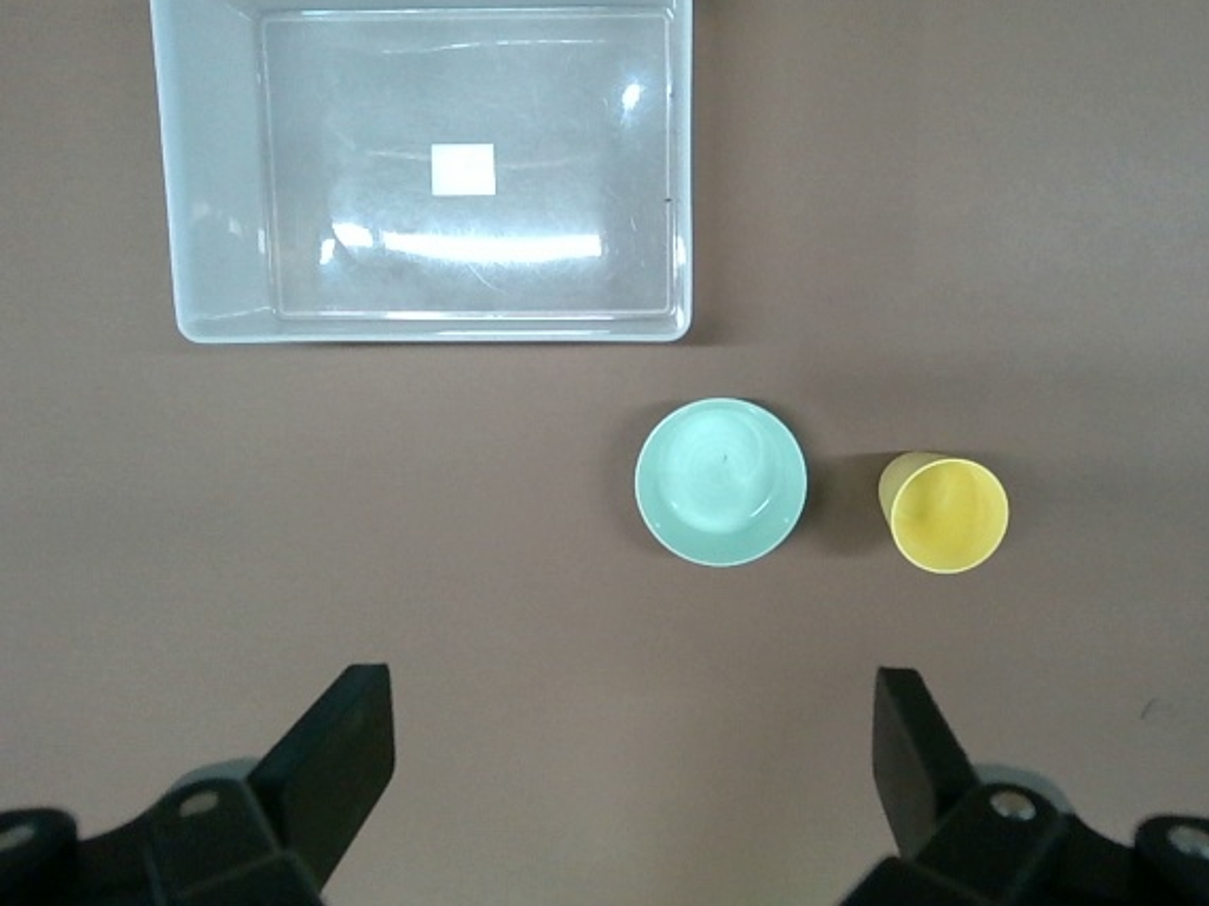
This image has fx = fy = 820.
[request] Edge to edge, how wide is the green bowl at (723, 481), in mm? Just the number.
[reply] 123
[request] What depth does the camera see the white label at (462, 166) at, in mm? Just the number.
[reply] 589
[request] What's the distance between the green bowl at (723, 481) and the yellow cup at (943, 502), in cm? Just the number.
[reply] 15.9
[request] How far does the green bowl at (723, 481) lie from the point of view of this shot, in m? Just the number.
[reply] 0.618
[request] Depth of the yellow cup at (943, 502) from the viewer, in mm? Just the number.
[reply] 583
